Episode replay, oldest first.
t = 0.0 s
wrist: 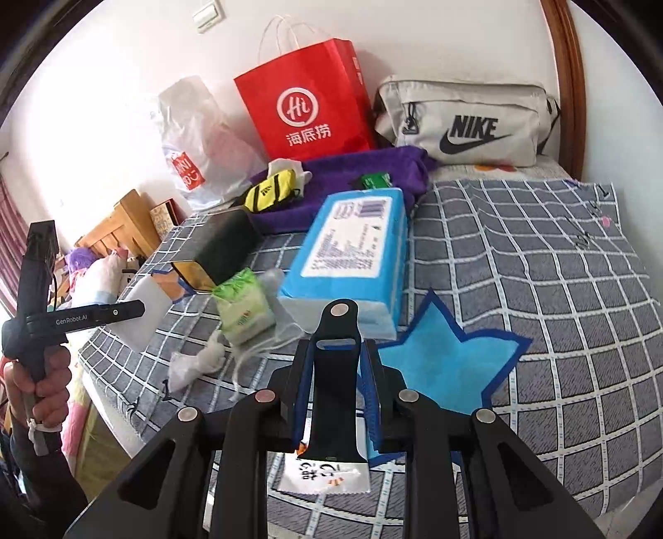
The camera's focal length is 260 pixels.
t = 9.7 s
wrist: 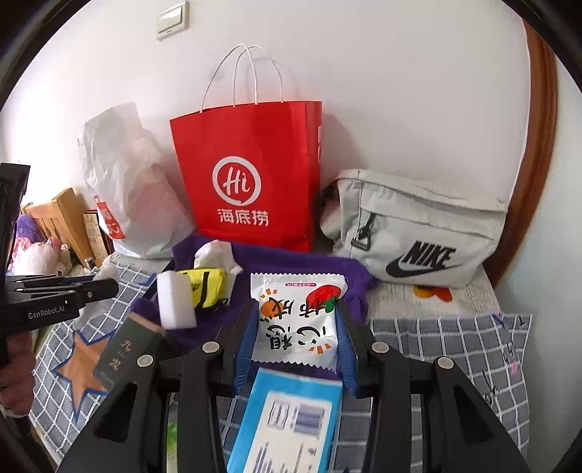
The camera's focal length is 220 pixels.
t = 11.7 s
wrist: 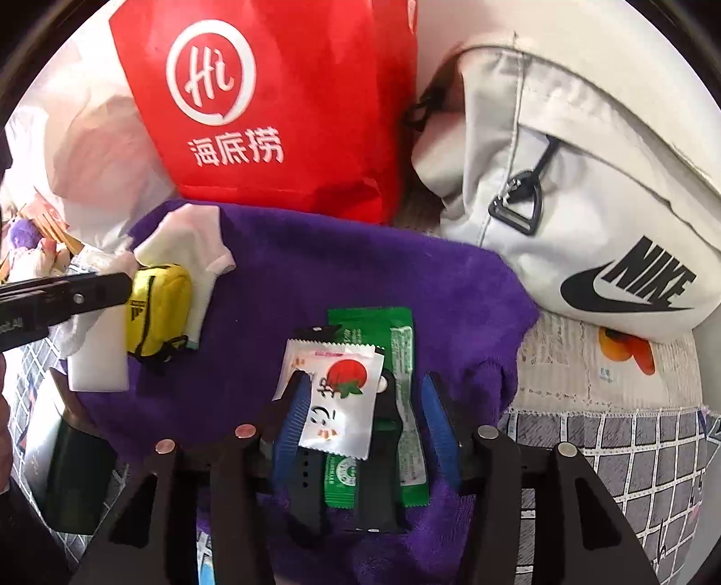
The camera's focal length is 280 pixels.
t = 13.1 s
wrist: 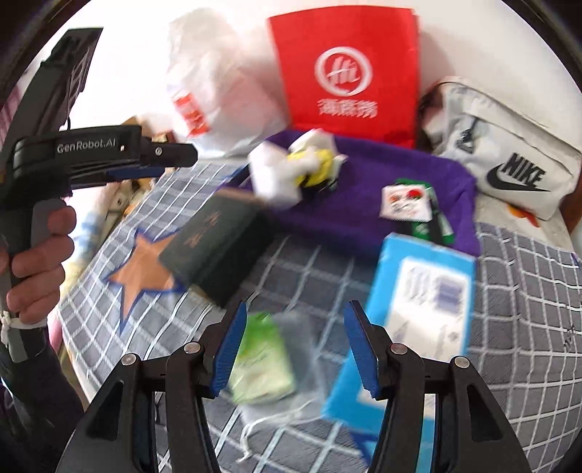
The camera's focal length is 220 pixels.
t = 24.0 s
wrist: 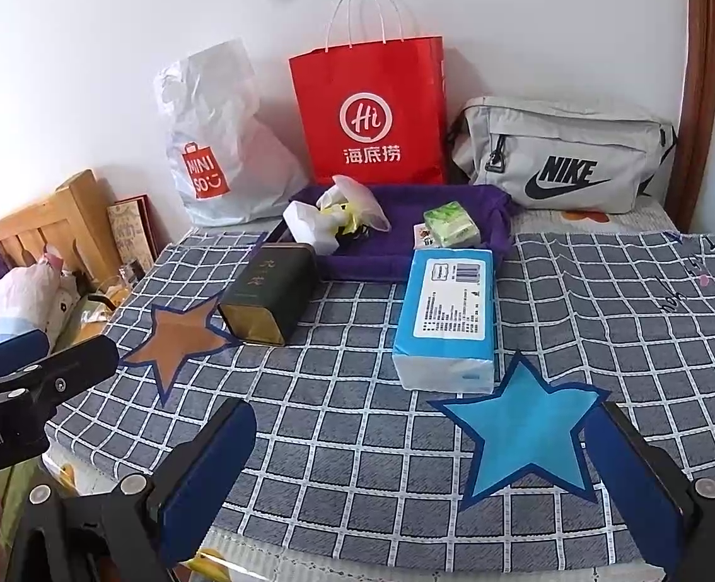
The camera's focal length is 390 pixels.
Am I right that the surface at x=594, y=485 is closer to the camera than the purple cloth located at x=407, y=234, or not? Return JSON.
{"estimate": true}

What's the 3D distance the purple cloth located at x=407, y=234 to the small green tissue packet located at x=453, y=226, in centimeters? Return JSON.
{"estimate_cm": 8.8}

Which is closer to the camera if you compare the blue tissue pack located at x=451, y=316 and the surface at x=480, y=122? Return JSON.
{"estimate": "blue tissue pack located at x=451, y=316"}

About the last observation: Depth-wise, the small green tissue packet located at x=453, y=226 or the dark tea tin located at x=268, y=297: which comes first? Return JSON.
{"estimate": "dark tea tin"}

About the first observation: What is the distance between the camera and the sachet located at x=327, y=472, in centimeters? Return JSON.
{"estimate_cm": 14.0}

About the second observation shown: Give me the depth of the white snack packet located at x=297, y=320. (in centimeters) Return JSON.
{"estimate_cm": 11.0}

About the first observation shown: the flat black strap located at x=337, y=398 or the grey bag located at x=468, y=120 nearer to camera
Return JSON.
{"estimate": "flat black strap"}

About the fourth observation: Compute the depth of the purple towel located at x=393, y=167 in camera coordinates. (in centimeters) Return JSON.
{"estimate_cm": 32.1}

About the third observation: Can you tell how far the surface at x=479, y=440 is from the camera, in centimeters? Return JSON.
{"estimate_cm": 6.7}

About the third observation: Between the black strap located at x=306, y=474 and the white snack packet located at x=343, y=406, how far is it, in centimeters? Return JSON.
{"estimate_cm": 4.6}

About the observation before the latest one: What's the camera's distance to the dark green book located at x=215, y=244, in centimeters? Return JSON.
{"estimate_cm": 20.5}

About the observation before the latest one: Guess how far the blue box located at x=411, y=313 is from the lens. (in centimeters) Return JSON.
{"estimate_cm": 13.9}

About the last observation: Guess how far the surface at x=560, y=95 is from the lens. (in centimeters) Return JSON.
{"estimate_cm": 56.5}

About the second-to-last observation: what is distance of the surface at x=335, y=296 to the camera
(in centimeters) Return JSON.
{"estimate_cm": 21.9}

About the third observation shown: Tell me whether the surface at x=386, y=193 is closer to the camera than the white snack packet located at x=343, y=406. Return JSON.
{"estimate": false}

